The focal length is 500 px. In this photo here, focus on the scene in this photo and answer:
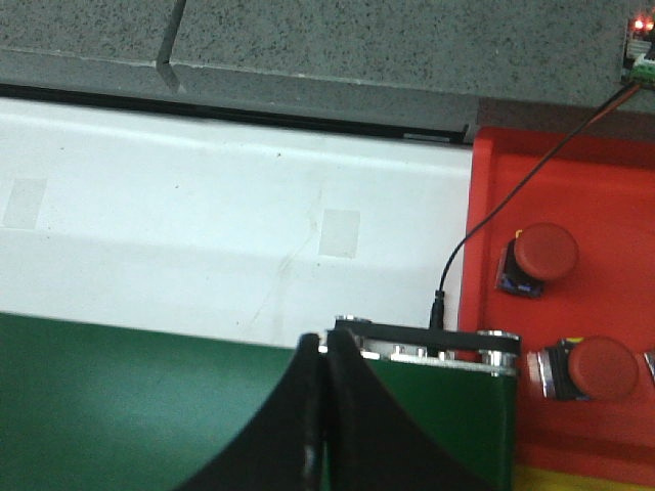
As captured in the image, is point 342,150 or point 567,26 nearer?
point 567,26

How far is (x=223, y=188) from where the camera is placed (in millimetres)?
433

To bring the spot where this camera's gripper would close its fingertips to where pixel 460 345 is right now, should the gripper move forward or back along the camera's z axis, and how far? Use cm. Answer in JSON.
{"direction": "forward", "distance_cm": 19.7}

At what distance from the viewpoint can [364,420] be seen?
7.7cm

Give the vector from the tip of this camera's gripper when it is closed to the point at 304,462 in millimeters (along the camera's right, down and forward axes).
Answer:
(-6, -2, -50)

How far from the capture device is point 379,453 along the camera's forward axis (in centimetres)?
6.8

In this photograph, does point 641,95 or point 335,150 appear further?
point 335,150

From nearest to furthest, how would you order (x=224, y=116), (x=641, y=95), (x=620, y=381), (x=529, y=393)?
(x=620, y=381), (x=641, y=95), (x=529, y=393), (x=224, y=116)

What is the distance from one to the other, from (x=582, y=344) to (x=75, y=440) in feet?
1.025

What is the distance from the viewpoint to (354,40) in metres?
0.351

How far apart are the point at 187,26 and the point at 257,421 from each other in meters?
0.350

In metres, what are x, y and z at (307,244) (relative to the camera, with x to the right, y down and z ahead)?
(-0.014, 0.009, 0.411)

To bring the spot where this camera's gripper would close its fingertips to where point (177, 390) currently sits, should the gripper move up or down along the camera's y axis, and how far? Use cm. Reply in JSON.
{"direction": "down", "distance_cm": 6.6}

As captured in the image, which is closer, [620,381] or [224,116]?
[620,381]

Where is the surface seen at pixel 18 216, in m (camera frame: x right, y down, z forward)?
(-0.265, -0.015, 0.442)

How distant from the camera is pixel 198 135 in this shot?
45.0cm

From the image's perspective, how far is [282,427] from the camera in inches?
2.95

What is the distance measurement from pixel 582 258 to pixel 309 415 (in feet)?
1.196

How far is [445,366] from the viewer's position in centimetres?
30.6

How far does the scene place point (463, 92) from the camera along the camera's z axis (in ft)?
1.090

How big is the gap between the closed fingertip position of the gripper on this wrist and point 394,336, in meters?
0.217

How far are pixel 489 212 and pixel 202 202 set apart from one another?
235 millimetres

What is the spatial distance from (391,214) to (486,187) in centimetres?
7.7

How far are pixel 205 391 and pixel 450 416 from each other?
0.150 meters

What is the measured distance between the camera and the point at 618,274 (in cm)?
37.9

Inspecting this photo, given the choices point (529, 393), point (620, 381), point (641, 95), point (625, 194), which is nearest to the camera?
point (620, 381)

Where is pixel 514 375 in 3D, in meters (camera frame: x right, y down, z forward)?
(0.114, 0.085, 0.304)
